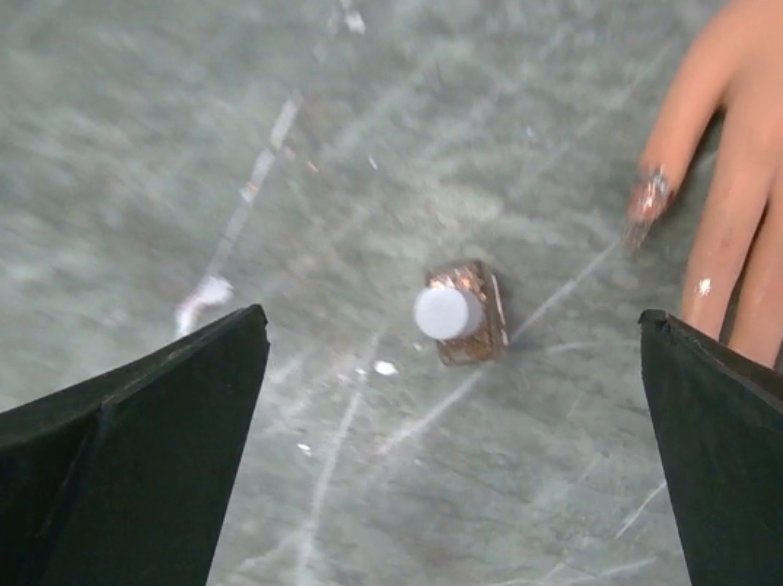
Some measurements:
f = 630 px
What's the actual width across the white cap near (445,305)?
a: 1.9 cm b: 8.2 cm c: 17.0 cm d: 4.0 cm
a

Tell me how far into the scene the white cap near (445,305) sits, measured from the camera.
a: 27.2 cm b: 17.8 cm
b

